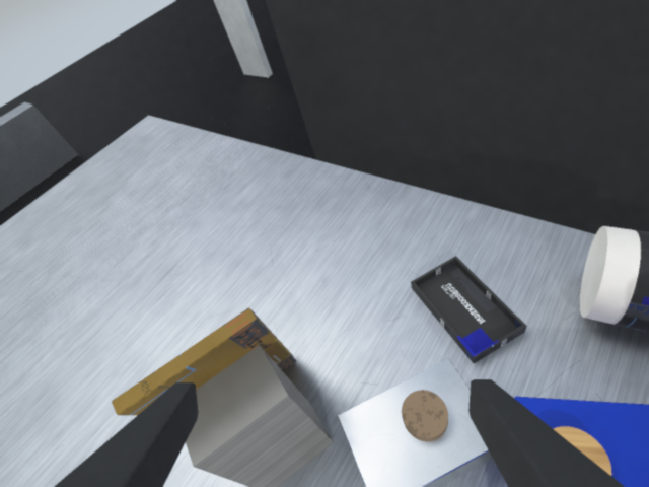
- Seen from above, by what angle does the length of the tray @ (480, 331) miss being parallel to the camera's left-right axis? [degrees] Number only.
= 64
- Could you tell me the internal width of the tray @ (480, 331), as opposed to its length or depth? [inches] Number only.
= 1.5
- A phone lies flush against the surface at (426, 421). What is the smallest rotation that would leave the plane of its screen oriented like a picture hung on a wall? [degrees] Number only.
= 90
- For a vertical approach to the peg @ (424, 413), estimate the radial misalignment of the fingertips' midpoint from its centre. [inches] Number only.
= 1.4
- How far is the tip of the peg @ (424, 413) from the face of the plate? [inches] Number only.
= 0.3
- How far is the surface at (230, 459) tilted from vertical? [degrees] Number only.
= 0
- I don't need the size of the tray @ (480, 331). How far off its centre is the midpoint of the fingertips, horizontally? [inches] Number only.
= 4.8
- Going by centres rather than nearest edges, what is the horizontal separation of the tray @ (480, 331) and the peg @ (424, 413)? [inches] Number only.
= 3.5
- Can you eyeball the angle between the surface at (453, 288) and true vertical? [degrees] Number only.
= 90
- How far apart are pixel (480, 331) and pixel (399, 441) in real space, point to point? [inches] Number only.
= 3.9
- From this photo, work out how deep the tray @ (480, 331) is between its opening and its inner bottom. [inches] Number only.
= 0.3
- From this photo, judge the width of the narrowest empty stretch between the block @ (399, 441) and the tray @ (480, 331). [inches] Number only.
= 0.8
